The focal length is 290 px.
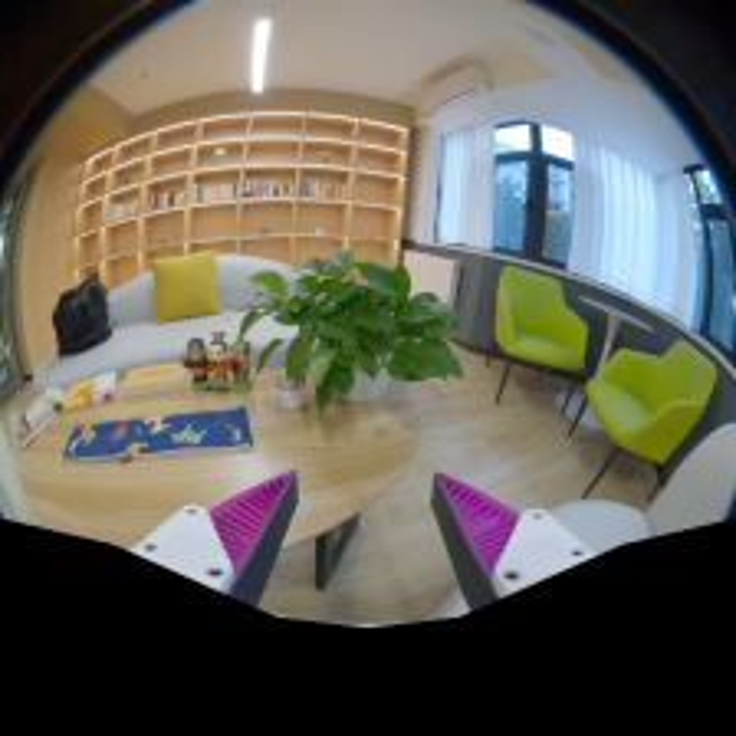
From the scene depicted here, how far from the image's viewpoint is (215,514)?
96mm

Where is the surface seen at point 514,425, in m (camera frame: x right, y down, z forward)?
(0.843, 0.339, 1.489)

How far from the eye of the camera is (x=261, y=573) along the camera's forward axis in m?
0.08

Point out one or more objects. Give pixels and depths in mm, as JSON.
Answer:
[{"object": "blue play mat", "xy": [159, 432], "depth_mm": 471}, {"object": "leafy potted plant", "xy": [356, 323], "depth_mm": 489}, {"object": "round wooden table", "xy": [198, 461], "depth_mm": 438}, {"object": "yellow cushion", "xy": [185, 287], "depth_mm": 1292}]

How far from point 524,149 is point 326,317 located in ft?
10.30

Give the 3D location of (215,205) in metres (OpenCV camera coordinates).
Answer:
(-1.562, -1.647, 2.271)

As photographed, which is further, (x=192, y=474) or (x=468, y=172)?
(x=468, y=172)

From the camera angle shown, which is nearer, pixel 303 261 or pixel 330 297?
pixel 330 297

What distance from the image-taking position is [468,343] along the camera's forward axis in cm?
250.0

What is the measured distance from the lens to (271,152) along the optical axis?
2.25 meters

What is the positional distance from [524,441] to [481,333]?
4.288 ft

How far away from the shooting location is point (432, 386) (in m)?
1.87

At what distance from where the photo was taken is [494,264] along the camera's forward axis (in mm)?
2172

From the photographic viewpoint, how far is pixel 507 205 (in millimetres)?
2426

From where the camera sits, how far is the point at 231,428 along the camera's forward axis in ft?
1.76

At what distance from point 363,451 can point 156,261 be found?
5.031 feet

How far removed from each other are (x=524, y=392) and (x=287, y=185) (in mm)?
2995

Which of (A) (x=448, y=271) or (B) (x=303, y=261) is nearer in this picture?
(A) (x=448, y=271)
